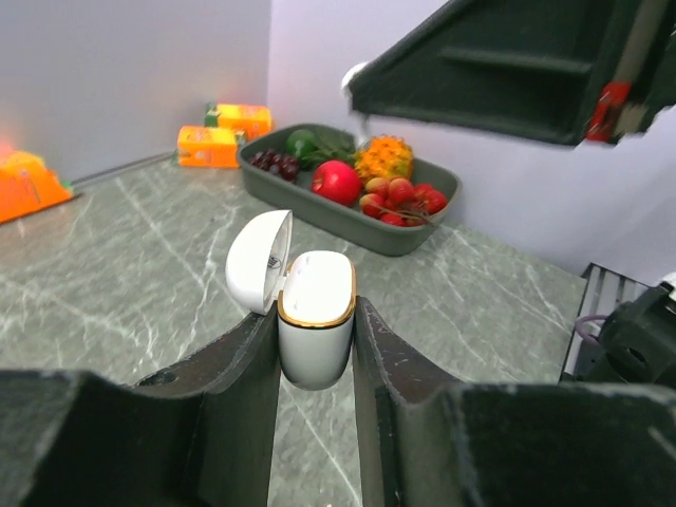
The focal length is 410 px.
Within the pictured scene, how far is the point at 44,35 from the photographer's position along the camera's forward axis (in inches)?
21.61

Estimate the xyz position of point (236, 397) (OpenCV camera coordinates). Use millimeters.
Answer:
(-19, 27, 78)

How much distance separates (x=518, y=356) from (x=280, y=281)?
45.0 centimetres

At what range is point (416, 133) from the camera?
752 millimetres

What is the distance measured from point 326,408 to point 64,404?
0.395 meters

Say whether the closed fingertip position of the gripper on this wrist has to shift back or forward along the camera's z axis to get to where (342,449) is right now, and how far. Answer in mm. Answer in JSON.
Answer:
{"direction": "forward", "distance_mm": 225}

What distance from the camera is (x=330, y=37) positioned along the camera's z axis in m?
0.764

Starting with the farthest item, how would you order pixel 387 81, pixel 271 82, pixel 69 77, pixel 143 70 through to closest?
pixel 271 82 > pixel 143 70 > pixel 69 77 > pixel 387 81

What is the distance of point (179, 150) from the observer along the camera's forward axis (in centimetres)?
72.4

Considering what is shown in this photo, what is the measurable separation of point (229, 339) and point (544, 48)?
0.440 ft

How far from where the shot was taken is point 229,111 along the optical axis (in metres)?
0.802

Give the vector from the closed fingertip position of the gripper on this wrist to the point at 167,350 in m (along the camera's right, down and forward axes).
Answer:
(-0.171, 0.081, 0.281)

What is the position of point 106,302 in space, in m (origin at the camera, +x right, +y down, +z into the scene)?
(-0.263, 0.053, 0.469)

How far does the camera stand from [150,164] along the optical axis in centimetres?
73.5

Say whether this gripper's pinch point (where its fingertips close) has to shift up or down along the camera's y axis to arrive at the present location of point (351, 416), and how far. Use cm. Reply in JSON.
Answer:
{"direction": "down", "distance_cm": 13.8}

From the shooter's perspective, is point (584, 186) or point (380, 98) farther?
point (584, 186)

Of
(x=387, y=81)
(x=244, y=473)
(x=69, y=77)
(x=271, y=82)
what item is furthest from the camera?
(x=271, y=82)

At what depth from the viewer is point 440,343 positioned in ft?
1.620

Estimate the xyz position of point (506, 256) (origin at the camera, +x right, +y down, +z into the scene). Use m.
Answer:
(0.274, 0.000, 0.665)

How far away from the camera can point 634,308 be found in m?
0.376

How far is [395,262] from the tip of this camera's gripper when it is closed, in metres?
0.466

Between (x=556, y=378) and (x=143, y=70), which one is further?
(x=143, y=70)

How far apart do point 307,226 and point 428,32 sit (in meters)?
0.515

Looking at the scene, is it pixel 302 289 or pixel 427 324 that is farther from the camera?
pixel 427 324

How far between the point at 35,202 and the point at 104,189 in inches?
3.89

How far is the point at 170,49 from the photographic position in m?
0.693

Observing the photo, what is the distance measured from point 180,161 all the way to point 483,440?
78.5cm
